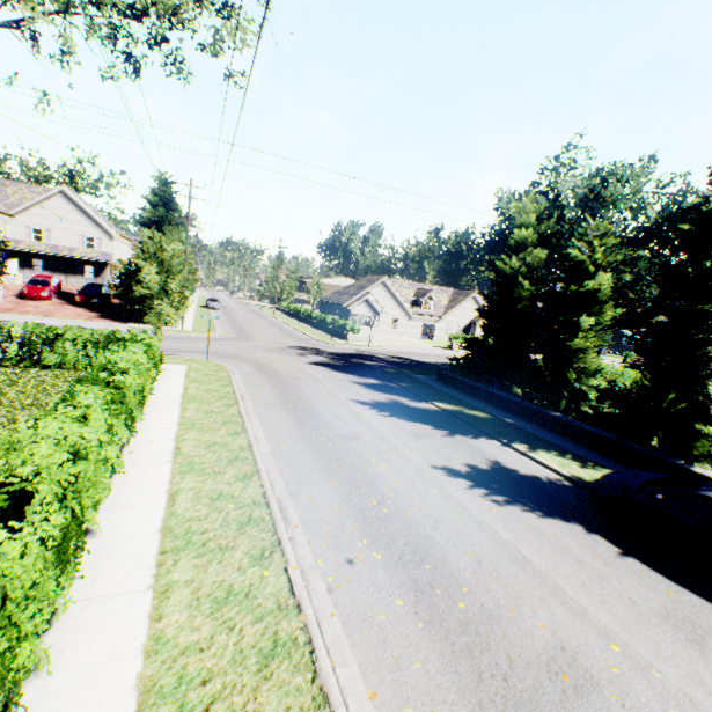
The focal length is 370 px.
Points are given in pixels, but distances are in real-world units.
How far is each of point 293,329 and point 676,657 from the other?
39.9m

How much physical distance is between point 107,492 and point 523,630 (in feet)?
25.6

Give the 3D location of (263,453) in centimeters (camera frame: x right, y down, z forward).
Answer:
(-257, 270, 1024)

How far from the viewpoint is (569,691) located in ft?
15.3

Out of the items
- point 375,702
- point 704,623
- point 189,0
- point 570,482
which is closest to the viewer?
point 375,702

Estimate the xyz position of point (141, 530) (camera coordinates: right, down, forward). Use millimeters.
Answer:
(-3711, 3032, 6411)

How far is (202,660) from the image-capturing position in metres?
4.36

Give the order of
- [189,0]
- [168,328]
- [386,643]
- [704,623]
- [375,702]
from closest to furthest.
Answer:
[375,702], [386,643], [704,623], [189,0], [168,328]

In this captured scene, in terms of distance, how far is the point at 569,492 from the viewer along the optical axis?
1030 centimetres

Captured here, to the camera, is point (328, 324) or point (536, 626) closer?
point (536, 626)

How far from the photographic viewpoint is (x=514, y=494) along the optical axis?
31.9ft

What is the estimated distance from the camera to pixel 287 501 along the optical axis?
806cm

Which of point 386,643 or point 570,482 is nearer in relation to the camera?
point 386,643

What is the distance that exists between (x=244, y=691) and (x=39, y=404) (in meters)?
11.4

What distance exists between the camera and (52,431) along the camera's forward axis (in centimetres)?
572

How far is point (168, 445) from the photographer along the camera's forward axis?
9.73m

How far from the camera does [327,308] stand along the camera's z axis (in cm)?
5349

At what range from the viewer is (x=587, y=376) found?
50.8 feet

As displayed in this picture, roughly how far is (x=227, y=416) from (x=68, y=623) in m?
7.87

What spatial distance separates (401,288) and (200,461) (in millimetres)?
47607

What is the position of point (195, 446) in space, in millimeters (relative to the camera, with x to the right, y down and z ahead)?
(-4280, 2407, 9843)

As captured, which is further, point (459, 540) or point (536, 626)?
point (459, 540)

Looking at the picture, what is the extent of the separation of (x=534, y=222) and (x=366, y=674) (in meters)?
19.3
